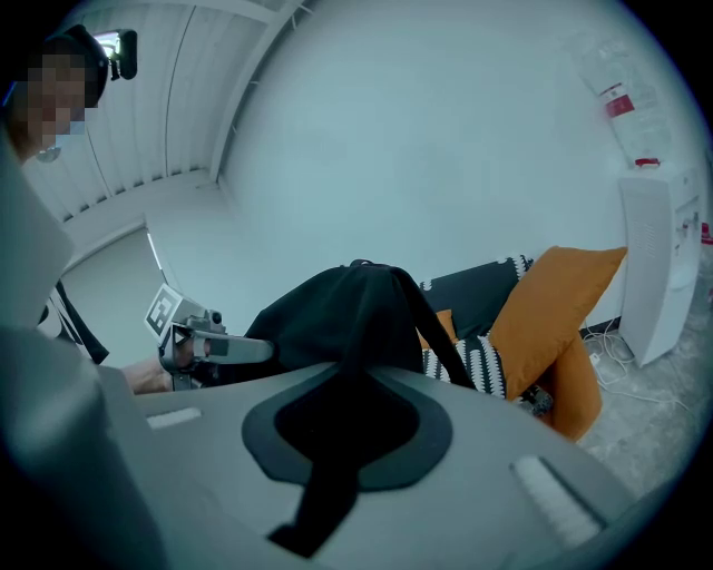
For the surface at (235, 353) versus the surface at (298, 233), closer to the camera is the surface at (235, 353).
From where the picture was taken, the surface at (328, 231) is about 130.7 centimeters away.
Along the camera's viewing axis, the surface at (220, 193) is 195.7 centimeters out.
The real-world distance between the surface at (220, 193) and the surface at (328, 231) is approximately 213.3 centimeters.
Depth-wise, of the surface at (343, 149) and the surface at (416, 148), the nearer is the surface at (416, 148).
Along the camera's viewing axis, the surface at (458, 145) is 61.9 centimeters out.
